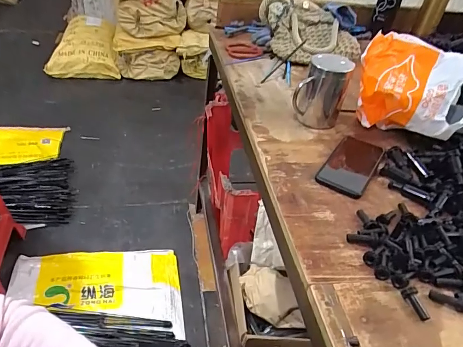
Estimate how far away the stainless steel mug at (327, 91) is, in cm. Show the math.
Opposite edges: (333, 53), (307, 127)
Physical size ≈ 14.6 cm
Size in the image = √((333 - 307)² + (127 - 53)²) = 78 px
Focal length ≈ 370 px
Distance from the camera = focal length × physical size / size in the image = 370 × 14.6 / 78 = 69.3 cm
